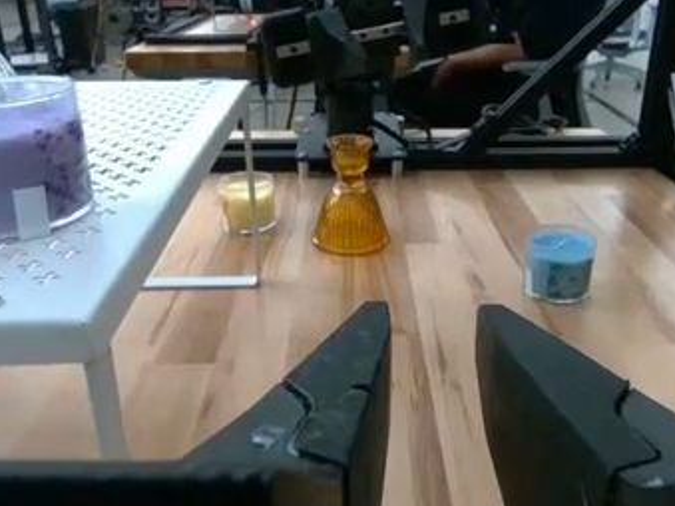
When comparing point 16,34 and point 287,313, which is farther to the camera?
point 16,34

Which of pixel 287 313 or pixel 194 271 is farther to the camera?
pixel 194 271

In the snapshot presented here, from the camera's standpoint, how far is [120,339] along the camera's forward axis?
443mm

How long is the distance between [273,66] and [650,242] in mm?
373

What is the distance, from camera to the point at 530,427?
7.7cm

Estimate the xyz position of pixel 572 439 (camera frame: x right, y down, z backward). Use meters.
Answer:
(0.024, 0.019, -0.065)

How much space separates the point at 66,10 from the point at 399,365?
3.373 metres

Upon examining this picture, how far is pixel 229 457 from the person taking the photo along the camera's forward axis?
60 mm

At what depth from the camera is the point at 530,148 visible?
772 millimetres

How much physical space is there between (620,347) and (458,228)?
0.218 m

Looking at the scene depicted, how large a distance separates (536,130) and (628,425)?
2.643ft

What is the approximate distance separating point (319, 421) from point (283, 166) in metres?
0.715

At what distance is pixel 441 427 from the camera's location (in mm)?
358

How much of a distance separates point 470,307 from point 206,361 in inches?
7.53

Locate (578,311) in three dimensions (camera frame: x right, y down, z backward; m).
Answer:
(0.177, 0.043, -0.463)

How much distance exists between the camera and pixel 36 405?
1.256 ft

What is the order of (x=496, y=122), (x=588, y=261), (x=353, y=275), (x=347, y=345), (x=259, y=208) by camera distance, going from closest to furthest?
1. (x=347, y=345)
2. (x=588, y=261)
3. (x=353, y=275)
4. (x=259, y=208)
5. (x=496, y=122)

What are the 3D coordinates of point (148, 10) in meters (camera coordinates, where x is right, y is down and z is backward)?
(-0.996, -1.282, -3.433)

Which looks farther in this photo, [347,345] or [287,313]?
[287,313]

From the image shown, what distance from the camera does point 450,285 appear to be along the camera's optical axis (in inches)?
19.86

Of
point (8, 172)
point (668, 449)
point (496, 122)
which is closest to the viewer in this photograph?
point (668, 449)

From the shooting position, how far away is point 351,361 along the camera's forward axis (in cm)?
8.2

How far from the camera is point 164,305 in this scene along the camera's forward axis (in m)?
0.483
